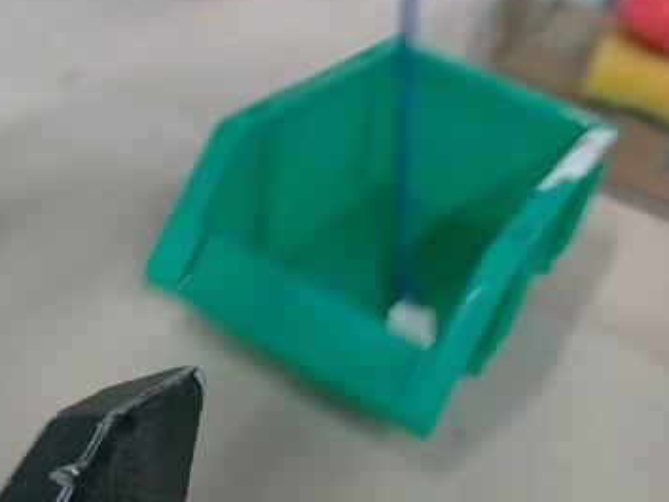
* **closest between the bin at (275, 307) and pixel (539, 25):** the bin at (275, 307)
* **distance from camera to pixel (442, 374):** 248 mm
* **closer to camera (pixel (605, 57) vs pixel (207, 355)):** pixel (207, 355)
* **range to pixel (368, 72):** 337 mm
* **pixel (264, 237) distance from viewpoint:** 312 mm
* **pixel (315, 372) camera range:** 257 mm
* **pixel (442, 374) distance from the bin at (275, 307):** 63 mm
